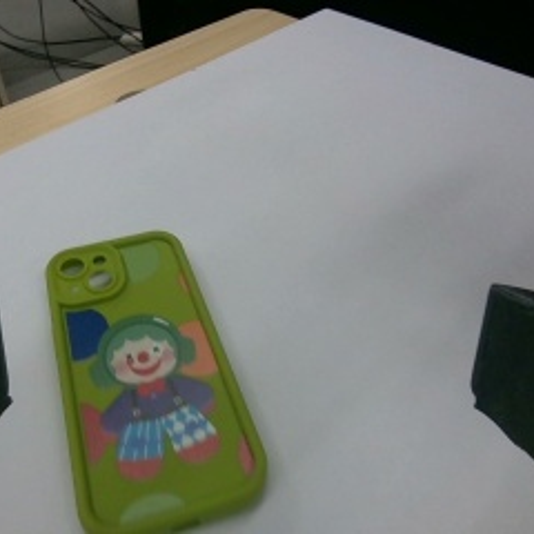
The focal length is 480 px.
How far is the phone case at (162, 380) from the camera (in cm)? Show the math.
Physical span ≈ 7.5 cm
Edge pixels: (63, 400), (231, 367)
Span in the image = √((231 − 63)² + (400 − 367)²) = 171 px
Depth = focal length × physical span ÷ span in the image = 480 × 7.5 ÷ 171 = 21.1 cm
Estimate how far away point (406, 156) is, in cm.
35.1
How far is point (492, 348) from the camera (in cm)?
7.9
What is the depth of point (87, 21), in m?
2.045
